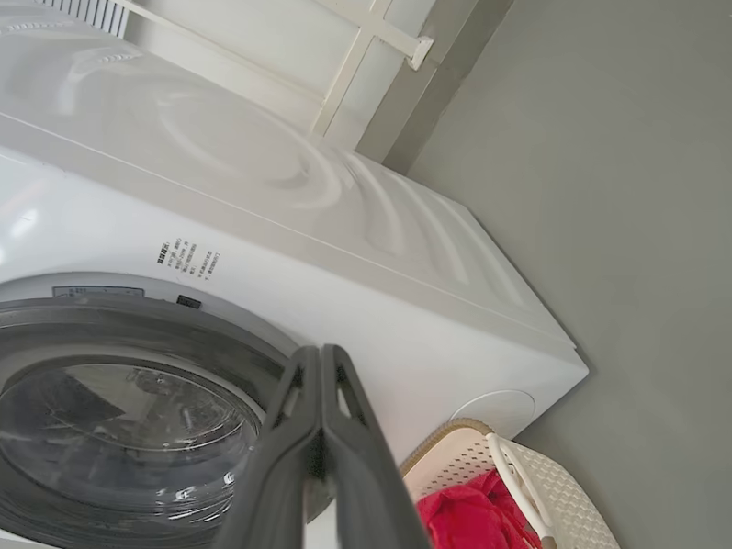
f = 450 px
Give me the direct distance from pixel (x=108, y=330) to pixel (x=53, y=525). Answer in centimetres. Round it. Say it as you would aloud.
Answer: Forty centimetres
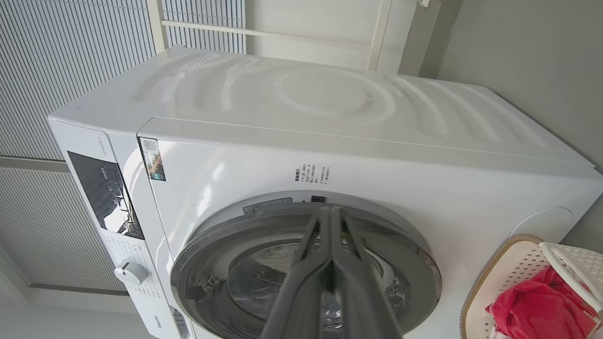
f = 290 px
Give me the direct distance from pixel (x=242, y=280) to pixel (x=6, y=21). Answer in centimetres. Round it. Say it as you would aloud.
Answer: One hundred forty-five centimetres
